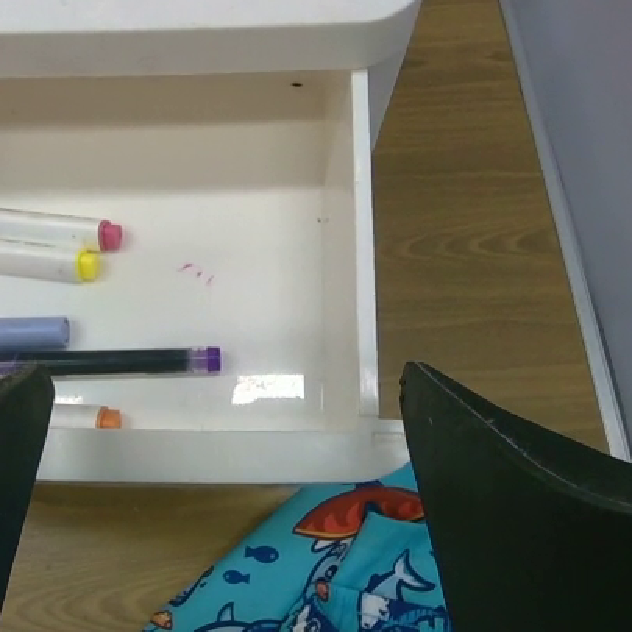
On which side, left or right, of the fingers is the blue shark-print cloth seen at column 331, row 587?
Right.
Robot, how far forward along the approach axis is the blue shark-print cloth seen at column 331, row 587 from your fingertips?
Approximately 0.014 meters.
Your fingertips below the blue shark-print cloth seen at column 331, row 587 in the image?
No.
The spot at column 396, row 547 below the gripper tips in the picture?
Yes.
